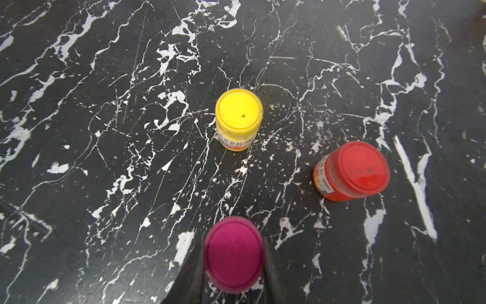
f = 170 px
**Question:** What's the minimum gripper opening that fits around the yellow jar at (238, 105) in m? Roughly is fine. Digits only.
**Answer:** 0.03

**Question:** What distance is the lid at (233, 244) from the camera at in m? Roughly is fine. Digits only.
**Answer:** 0.09

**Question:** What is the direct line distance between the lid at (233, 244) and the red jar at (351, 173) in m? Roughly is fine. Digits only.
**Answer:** 0.08

